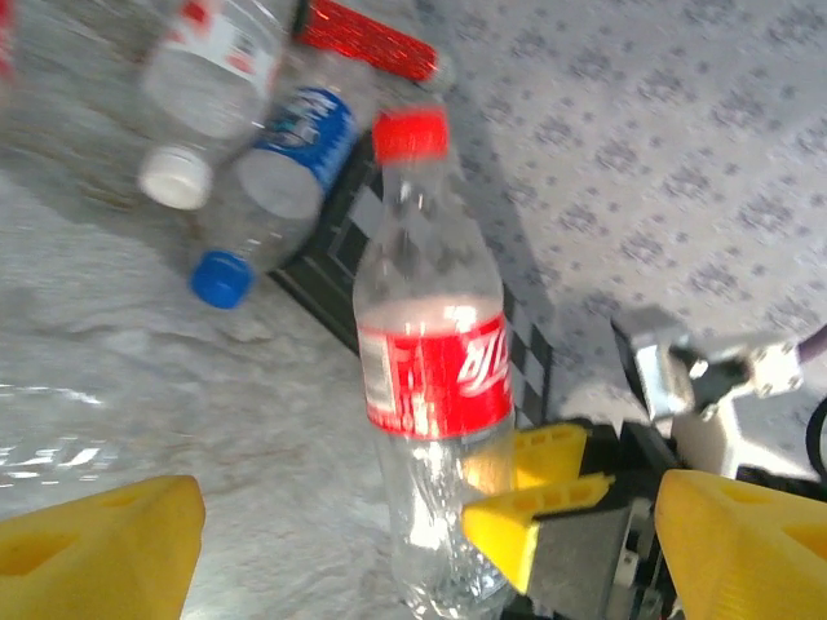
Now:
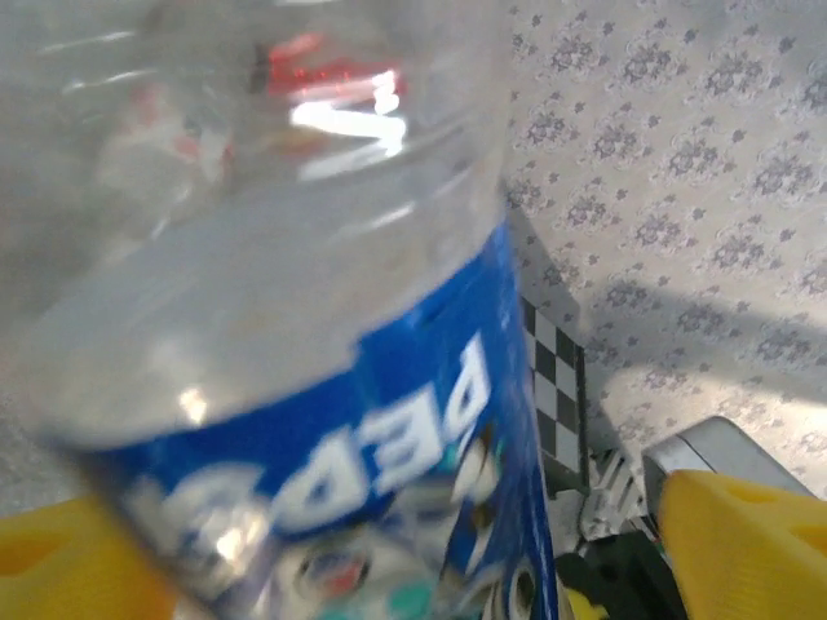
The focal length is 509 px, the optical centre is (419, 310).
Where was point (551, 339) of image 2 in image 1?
[526, 332]
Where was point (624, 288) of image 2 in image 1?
[602, 298]
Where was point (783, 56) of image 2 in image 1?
[784, 102]
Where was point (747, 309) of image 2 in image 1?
[712, 335]
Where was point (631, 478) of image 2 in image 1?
hidden
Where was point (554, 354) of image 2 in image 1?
[527, 347]
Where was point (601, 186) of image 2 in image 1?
[595, 196]
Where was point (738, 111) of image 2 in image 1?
[735, 146]
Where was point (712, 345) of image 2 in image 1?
hidden
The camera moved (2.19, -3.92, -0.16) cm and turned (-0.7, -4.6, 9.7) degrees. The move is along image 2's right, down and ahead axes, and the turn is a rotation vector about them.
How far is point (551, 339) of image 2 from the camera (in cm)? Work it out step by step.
In image 1: (526, 332)
Lens distortion: small
Corrected for the turn = (526, 332) rotated by (0.7, 4.6, -9.7) degrees = (571, 304)
Parallax in y = 304 − 339 = -35 px
Pixels from centre = 304 − 310 = -6 px
Depth = (focal length × move down − pixels from centre × move ahead) / parallax = (509 × (-3.92) − (-6) × (-0.16)) / (-35) = (-1995.28 − 0.96) / (-35) = -1996.24 / (-35) = 57.0 cm
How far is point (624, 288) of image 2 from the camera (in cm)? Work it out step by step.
In image 1: (602, 298)
Lens distortion: small
Corrected for the turn = (602, 298) rotated by (0.7, 4.6, -9.7) degrees = (644, 256)
Parallax in y = 256 − 288 = -32 px
Pixels from centre = 256 − 310 = -54 px
Depth = (focal length × move down − pixels from centre × move ahead) / parallax = (509 × (-3.92) − (-54) × (-0.16)) / (-32) = (-1995.28 − 8.64) / (-32) = -2003.92 / (-32) = 62.6 cm
